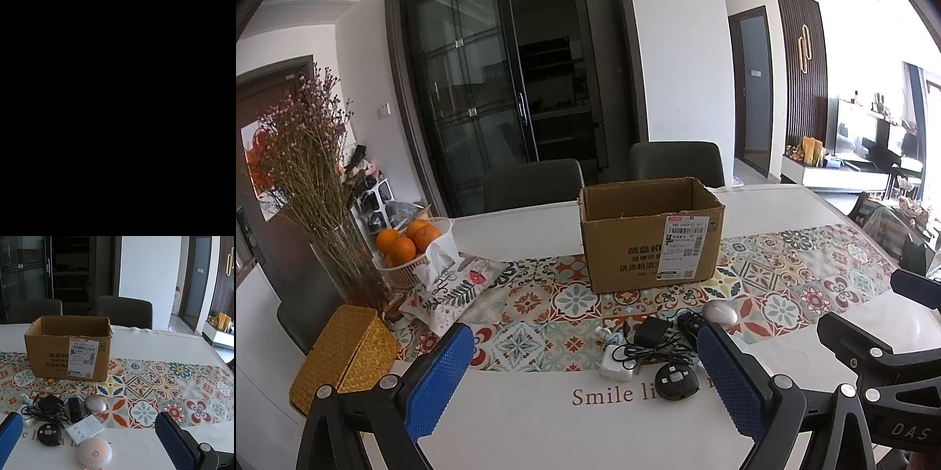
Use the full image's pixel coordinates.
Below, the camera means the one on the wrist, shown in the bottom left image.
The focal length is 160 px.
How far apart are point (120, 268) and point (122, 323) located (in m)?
0.752

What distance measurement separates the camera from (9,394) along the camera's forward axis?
1.237 feet

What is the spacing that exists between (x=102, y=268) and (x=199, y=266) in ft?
9.516

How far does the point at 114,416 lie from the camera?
38.0 centimetres

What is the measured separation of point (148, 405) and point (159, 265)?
57.54 inches

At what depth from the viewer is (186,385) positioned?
0.514m

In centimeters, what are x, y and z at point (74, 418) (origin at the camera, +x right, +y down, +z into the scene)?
(-9.6, 15.2, 33.7)

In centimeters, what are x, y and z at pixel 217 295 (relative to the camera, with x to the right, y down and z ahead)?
(181.2, -104.2, 228.7)

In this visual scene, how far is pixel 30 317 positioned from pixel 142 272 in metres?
1.143

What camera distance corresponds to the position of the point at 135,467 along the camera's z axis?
273 millimetres

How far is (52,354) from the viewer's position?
41.3 cm

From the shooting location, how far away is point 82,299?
3.323 m

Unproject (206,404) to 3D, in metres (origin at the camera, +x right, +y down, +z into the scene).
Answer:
(0.303, 0.157, 0.449)

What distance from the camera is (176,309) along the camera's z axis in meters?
3.647

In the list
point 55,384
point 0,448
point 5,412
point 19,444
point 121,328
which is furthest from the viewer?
point 121,328

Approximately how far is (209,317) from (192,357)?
2.312m

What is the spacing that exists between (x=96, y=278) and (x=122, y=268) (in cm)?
38.1

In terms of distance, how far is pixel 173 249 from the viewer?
1305 mm

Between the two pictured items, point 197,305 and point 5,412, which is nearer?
point 5,412

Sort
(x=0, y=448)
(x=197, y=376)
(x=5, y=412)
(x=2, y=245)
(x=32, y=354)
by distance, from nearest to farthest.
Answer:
(x=0, y=448) → (x=5, y=412) → (x=32, y=354) → (x=197, y=376) → (x=2, y=245)

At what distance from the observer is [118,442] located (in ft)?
1.054

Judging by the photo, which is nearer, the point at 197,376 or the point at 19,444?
the point at 19,444
